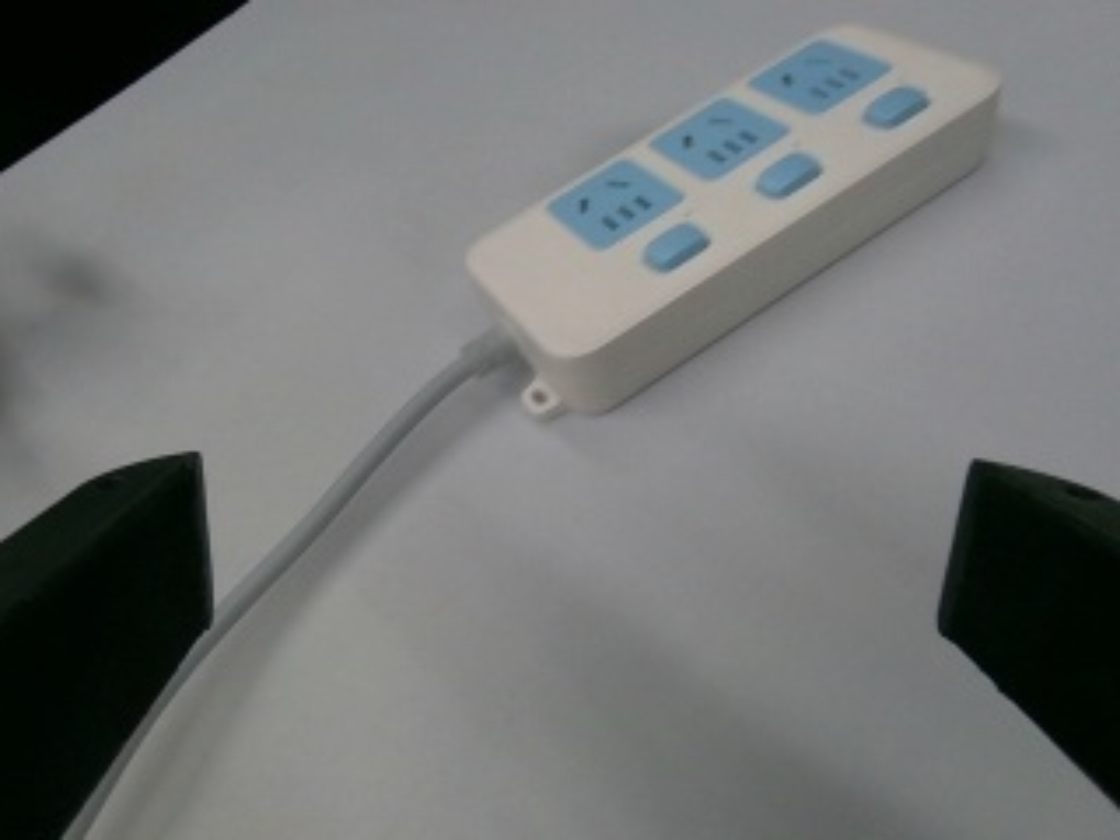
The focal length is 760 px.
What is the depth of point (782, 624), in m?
0.18
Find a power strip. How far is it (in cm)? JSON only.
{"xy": [747, 187], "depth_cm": 23.1}
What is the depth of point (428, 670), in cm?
20.0
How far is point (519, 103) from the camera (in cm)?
35.3
